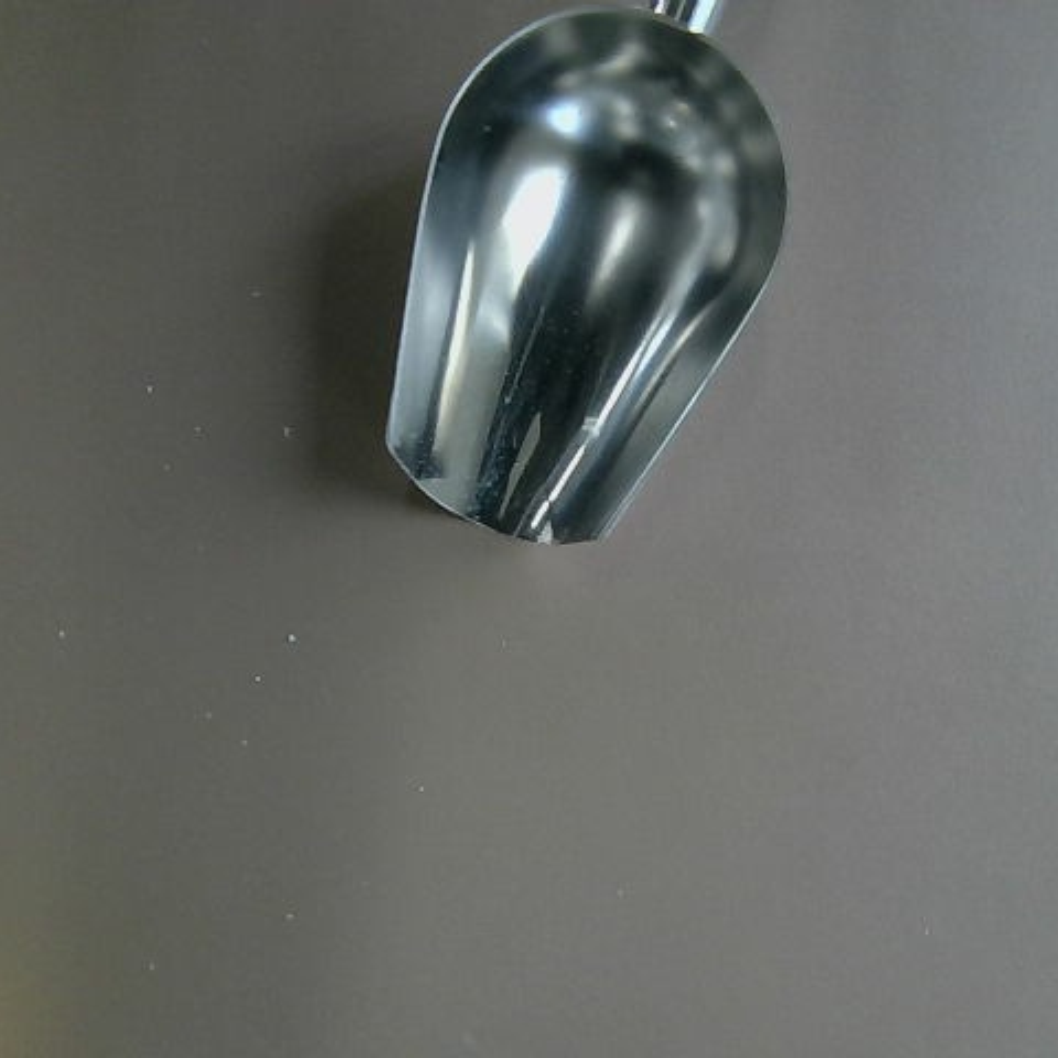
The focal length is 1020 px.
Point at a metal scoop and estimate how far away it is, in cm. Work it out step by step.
Position in the image: (600, 232)
Edge pixels: (417, 234), (758, 293)
Span in the image = sqrt((758 - 417)^2 + (293 - 234)^2) = 346 px
True span ≈ 9.6 cm
Depth = focal length * true span / span in the image = 1020 * 9.6 / 346 = 28.3 cm
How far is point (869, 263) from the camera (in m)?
0.321
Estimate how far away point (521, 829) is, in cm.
32.1
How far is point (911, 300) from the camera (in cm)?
32.1
